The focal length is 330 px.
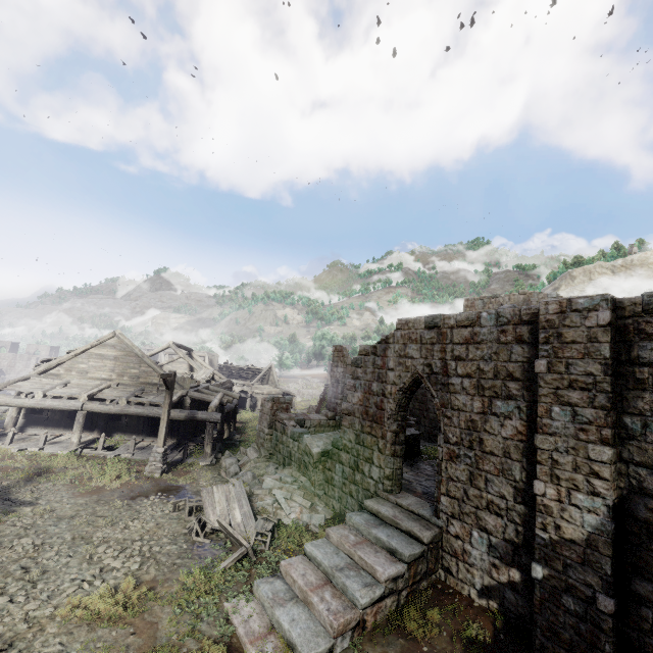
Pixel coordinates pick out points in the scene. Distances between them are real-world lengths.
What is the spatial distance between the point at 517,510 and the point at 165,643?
26.2ft

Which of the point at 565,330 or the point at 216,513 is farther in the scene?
the point at 216,513

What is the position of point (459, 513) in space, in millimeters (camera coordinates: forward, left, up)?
(8758, -3572, -5022)

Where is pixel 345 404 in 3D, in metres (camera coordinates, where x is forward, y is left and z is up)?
(13.07, -0.76, -3.12)

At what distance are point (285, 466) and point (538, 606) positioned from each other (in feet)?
37.2

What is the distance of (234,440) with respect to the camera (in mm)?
21766

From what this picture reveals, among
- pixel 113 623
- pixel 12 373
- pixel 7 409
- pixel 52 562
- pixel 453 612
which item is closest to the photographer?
pixel 113 623

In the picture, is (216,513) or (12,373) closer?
(216,513)

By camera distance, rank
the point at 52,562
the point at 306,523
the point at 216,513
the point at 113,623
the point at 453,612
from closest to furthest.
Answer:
the point at 113,623
the point at 453,612
the point at 52,562
the point at 216,513
the point at 306,523

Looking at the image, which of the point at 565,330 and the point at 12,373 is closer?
the point at 565,330

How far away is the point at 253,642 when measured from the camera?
677 cm

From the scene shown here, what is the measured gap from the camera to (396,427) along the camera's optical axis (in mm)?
11086

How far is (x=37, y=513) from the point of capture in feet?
35.2

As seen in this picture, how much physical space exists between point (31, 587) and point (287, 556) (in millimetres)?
6134

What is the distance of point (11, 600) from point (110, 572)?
185 centimetres

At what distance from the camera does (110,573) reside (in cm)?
834

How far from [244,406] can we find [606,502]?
3931 centimetres

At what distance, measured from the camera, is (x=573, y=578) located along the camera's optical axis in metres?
6.39

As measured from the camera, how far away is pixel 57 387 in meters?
18.1

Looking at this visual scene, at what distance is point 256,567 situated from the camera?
9195 millimetres

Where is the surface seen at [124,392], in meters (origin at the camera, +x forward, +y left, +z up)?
(18.61, 11.49, -3.75)

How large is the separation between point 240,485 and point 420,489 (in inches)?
264

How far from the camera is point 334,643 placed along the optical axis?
6766 millimetres
